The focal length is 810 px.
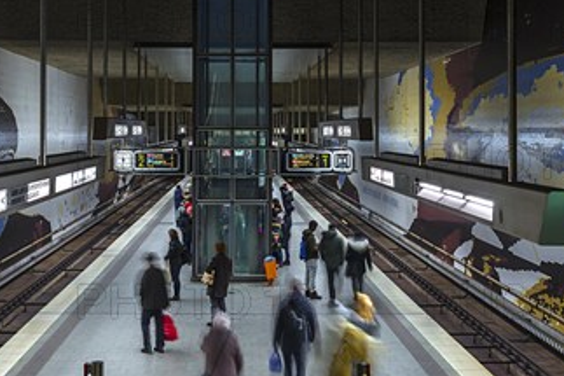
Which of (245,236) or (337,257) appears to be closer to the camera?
(337,257)

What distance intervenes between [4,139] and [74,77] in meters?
8.12

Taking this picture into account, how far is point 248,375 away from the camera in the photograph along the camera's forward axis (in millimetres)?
8691

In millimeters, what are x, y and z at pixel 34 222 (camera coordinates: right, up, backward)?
(-5464, -769, -17662)

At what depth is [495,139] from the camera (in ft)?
45.9

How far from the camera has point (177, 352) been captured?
969cm

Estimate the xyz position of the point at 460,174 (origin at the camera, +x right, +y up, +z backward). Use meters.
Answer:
(1.17, 0.09, -5.41)

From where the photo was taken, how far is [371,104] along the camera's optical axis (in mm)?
29141

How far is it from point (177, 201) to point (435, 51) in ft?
26.7

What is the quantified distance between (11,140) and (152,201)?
670 inches

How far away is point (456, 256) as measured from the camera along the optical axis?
16.4m

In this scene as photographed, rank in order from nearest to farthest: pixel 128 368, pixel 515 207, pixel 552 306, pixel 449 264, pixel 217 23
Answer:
pixel 515 207
pixel 128 368
pixel 552 306
pixel 217 23
pixel 449 264

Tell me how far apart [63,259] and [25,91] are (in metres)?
3.65

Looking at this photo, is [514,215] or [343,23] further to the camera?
[343,23]

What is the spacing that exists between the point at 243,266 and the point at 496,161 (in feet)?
15.5

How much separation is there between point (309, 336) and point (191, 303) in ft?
14.9

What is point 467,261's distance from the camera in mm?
15575

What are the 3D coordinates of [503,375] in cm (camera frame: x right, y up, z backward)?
(252, -213, -929)

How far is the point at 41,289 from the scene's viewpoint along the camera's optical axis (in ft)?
46.3

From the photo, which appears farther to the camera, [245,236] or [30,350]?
[245,236]

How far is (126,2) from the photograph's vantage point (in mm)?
13834

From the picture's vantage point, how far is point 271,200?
14809 millimetres

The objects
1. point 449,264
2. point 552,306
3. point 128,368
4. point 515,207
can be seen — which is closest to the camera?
point 515,207
